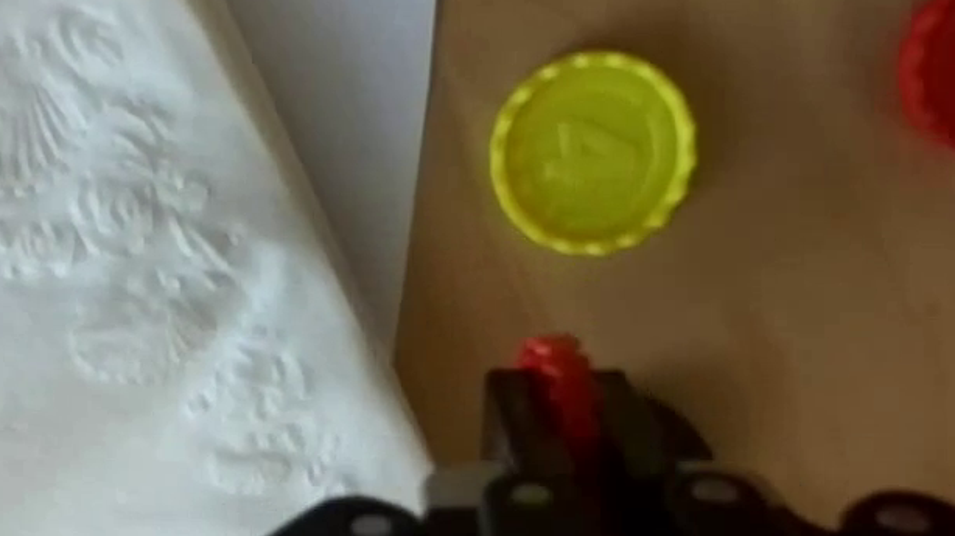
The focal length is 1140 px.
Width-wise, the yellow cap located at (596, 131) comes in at 3.1 cm.
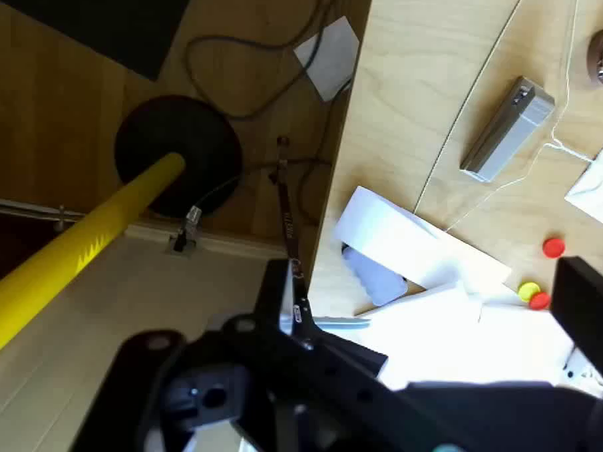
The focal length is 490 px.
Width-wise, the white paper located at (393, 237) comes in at 8.4 cm.
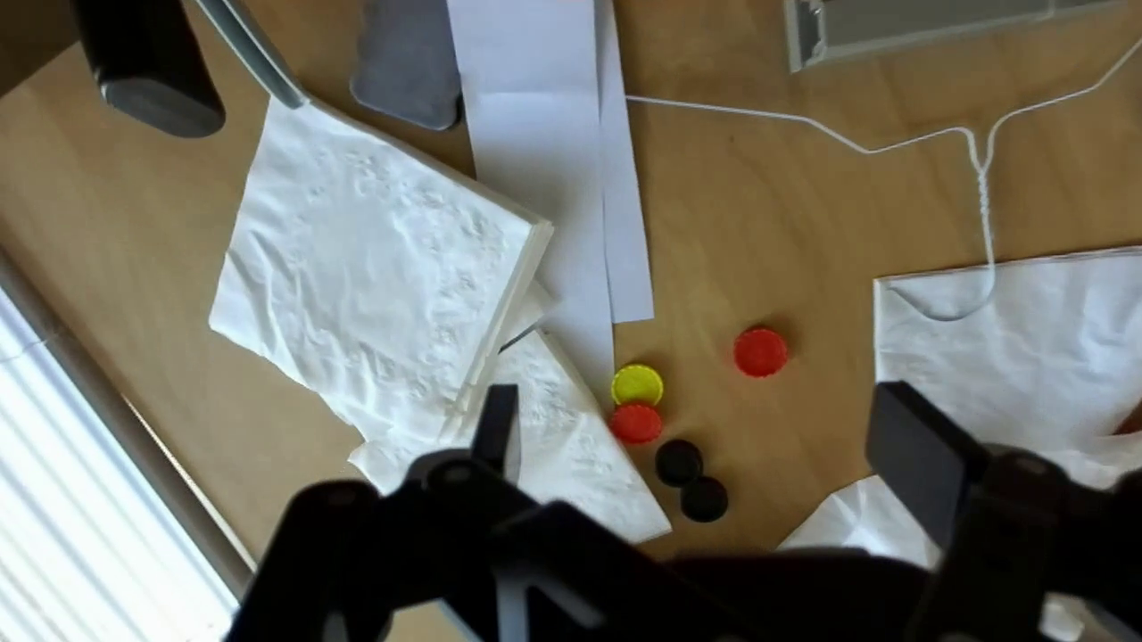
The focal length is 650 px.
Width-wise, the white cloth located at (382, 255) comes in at 17.2 cm.
